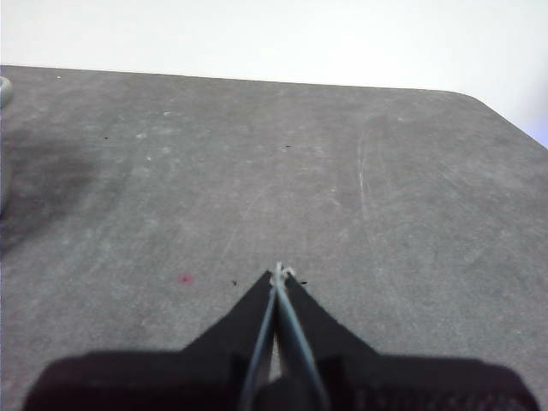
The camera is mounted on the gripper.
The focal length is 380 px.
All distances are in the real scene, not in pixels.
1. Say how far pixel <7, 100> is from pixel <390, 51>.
61.2 cm
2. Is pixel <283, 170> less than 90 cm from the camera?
Yes
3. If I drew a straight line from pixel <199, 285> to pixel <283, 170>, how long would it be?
19.6 cm
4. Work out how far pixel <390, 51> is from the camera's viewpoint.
69.3 cm
